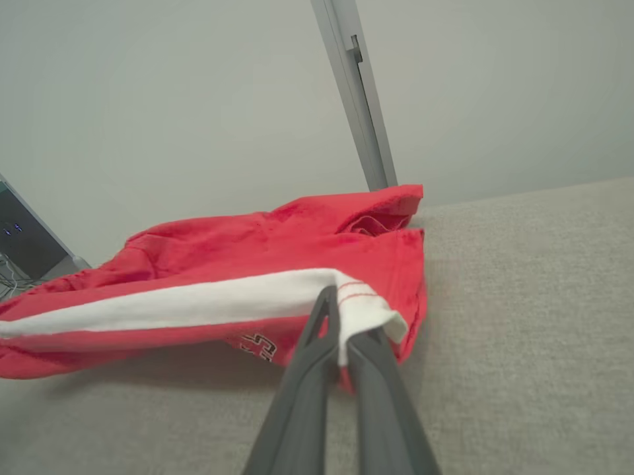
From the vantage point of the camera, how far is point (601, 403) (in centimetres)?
10.8

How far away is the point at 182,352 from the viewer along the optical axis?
22.2 cm

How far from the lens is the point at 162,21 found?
574mm

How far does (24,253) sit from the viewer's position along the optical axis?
188.2cm

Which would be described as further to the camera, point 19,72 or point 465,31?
point 19,72

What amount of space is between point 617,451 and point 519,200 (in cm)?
20.3

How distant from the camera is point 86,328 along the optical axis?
192 millimetres

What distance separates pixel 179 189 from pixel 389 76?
0.53 meters

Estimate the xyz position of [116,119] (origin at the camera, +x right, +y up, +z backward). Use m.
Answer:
(-0.420, 0.245, -0.719)

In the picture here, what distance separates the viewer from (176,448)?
0.16m

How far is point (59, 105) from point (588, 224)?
3.115 ft

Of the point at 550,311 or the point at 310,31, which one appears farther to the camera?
the point at 310,31

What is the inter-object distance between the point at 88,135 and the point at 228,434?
32.78 inches

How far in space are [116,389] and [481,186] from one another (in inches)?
22.24

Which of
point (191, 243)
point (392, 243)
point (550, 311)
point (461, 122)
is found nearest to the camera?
point (550, 311)

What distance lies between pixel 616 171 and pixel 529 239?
417 mm

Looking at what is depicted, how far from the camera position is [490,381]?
131 millimetres

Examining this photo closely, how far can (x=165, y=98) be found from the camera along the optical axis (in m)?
0.66

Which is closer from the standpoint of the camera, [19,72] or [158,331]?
[158,331]

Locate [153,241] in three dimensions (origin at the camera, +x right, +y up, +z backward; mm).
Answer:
(-131, -3, -269)

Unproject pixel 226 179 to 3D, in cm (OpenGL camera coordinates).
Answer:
(-19.4, 12.4, -72.2)

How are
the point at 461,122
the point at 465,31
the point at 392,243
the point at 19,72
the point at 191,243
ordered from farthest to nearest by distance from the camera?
the point at 19,72 → the point at 461,122 → the point at 465,31 → the point at 191,243 → the point at 392,243

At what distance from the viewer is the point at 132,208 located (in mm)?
866
